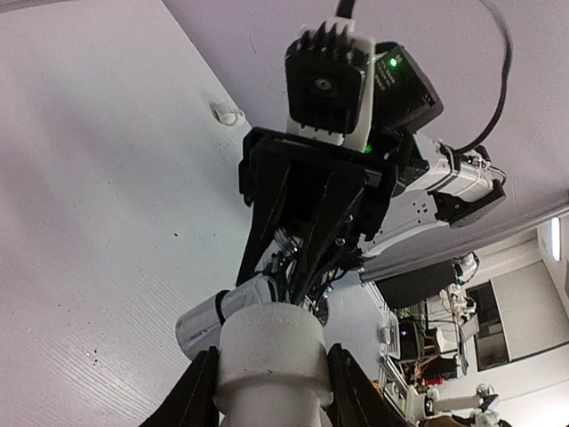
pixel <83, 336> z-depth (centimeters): 26.8
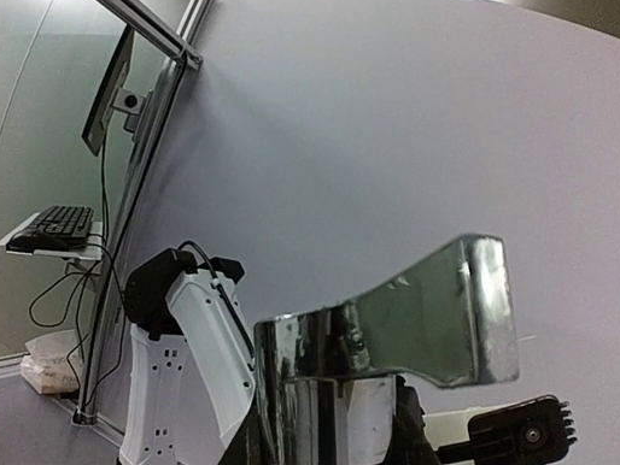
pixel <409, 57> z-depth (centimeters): 60.0
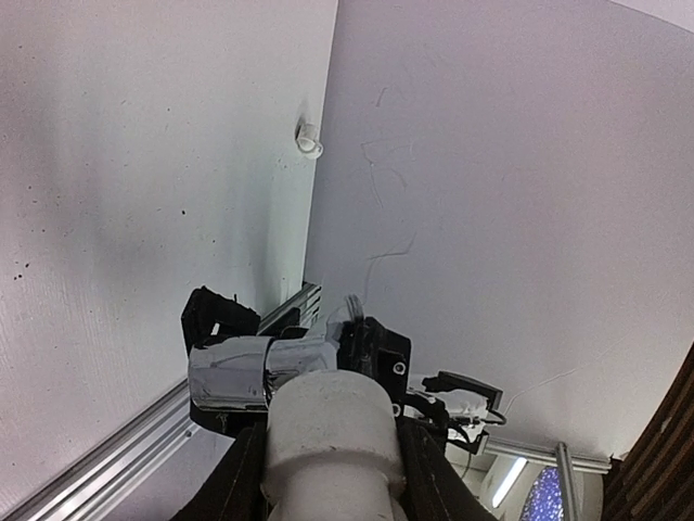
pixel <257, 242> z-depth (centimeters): 60.6
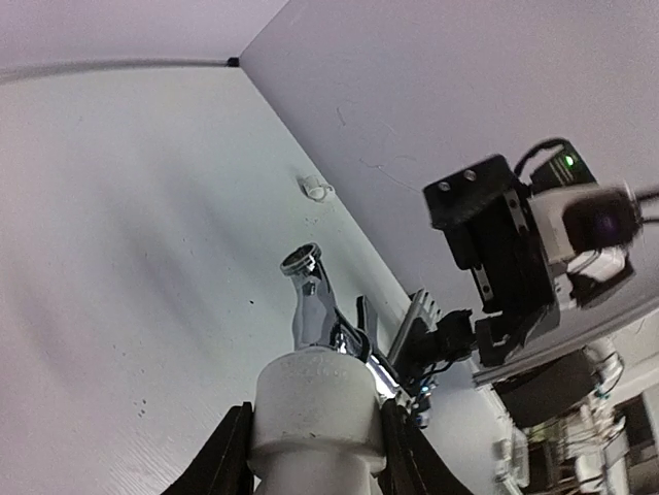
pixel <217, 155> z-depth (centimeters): 57.3
